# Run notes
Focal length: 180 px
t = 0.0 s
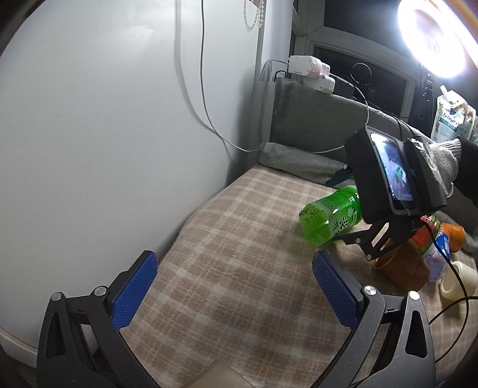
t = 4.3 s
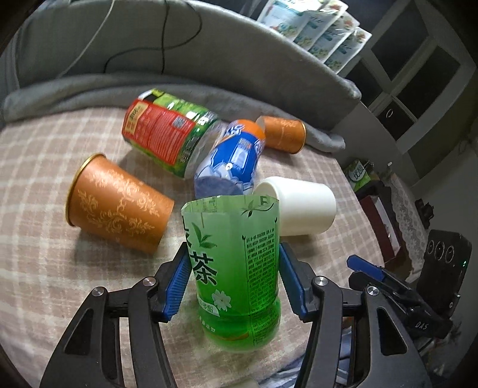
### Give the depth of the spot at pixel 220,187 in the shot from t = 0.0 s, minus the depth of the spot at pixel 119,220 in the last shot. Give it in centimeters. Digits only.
30.0

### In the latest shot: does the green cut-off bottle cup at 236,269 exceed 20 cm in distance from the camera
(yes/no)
no

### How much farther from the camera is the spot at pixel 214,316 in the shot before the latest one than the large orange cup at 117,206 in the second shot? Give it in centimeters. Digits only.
3.9

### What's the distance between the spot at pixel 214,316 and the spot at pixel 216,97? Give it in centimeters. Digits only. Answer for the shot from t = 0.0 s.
31.8

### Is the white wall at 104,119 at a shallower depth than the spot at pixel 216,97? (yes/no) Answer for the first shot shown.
yes

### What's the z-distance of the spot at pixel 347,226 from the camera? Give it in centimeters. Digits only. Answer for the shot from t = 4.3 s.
33.4

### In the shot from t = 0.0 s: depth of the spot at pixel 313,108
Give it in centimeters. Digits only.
35.1

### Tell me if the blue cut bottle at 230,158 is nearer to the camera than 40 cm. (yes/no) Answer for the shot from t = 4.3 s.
yes

